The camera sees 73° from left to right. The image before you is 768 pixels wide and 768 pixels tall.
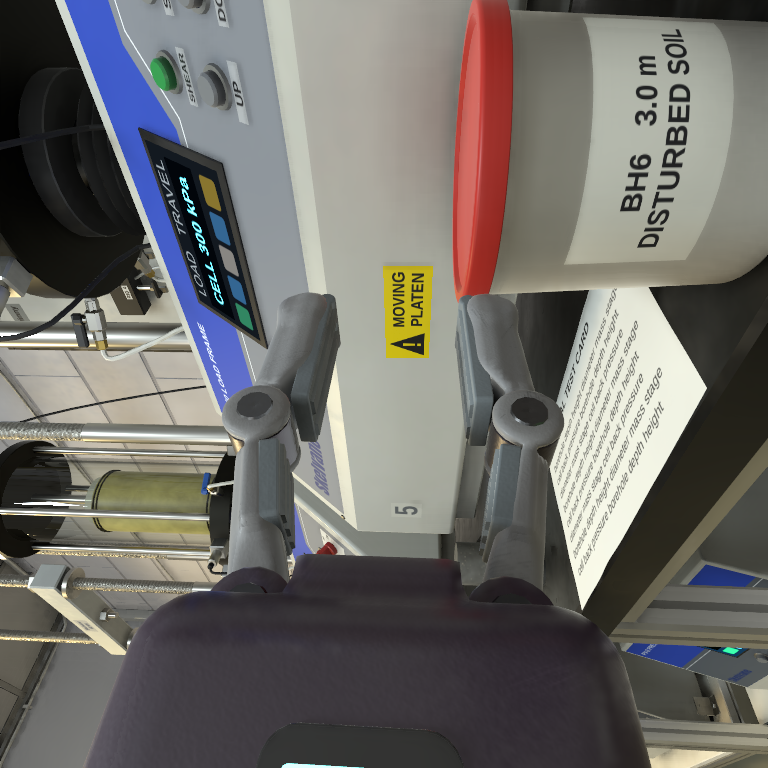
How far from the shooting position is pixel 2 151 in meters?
0.414

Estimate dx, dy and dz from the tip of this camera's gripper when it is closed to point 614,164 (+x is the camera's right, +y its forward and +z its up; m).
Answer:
(0.065, 0.030, 0.056)

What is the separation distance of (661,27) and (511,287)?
8.7 cm

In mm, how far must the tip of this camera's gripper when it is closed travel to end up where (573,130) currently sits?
87

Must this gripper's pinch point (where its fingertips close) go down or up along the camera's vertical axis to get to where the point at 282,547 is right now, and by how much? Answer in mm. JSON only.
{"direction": "down", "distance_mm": 35}

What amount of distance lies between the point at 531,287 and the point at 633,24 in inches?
3.28

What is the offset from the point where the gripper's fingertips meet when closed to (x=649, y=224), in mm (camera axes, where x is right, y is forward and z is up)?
(80, 40, 41)

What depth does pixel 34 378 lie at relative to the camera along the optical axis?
1.600 m

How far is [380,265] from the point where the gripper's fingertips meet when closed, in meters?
0.179

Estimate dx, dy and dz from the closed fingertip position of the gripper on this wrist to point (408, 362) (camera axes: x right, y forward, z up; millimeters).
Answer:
(14, 221, 6)

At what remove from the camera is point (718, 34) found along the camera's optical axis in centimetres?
15.3

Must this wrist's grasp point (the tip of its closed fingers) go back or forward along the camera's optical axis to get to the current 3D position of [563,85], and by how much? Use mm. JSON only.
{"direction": "forward", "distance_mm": 27}

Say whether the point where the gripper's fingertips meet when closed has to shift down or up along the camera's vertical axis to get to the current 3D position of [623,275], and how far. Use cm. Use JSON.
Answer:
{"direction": "up", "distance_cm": 3.0}

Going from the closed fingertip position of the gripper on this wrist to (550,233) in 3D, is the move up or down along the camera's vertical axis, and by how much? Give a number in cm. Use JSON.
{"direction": "up", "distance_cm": 3.9}

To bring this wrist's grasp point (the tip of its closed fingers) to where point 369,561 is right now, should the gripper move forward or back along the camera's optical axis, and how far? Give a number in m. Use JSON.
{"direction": "back", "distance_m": 0.054}

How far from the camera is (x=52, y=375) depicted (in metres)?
1.586

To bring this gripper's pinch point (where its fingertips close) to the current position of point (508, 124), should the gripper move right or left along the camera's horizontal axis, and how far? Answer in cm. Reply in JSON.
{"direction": "right", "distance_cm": 3.2}

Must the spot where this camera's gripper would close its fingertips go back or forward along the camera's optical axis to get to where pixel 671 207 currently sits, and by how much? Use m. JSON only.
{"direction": "forward", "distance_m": 0.036}

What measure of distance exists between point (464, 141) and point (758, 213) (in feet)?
0.355

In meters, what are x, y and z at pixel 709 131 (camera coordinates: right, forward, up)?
(0.094, 0.148, 0.073)
